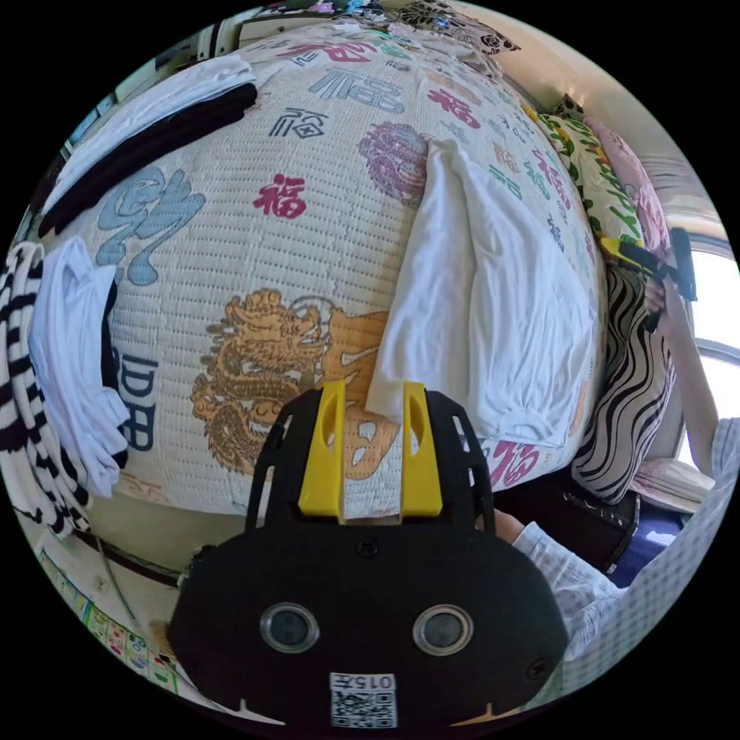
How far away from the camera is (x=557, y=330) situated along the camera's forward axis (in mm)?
340

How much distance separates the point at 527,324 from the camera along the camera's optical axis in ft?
0.953

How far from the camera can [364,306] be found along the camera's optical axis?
0.200 m

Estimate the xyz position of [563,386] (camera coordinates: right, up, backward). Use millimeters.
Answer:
(435, -21, -383)

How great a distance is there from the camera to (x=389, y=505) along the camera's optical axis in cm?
24.6

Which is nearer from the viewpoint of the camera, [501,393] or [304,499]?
[304,499]

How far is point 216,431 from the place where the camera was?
0.527 ft

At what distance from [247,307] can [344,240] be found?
0.362ft

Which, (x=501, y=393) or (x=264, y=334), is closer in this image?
(x=264, y=334)

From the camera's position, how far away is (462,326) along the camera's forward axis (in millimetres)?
239

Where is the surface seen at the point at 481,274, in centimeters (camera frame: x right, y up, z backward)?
(13.3, 12.7, -23.1)

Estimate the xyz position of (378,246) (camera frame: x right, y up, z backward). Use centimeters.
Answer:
(0.5, 13.1, -19.4)

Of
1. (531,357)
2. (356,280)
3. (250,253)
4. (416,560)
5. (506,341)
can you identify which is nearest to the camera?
(416,560)

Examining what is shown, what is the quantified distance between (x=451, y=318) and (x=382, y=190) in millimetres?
165

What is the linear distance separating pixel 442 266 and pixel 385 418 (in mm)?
179

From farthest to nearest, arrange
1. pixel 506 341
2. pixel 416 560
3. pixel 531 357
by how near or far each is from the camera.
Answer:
pixel 531 357 > pixel 506 341 > pixel 416 560

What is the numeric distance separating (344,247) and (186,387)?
0.194 m

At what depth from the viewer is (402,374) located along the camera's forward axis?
0.209m

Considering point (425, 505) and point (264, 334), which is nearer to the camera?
point (425, 505)

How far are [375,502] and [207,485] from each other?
7.30 inches

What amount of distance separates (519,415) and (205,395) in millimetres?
431

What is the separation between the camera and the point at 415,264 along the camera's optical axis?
0.652ft

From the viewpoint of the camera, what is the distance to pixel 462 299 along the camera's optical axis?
0.772 feet
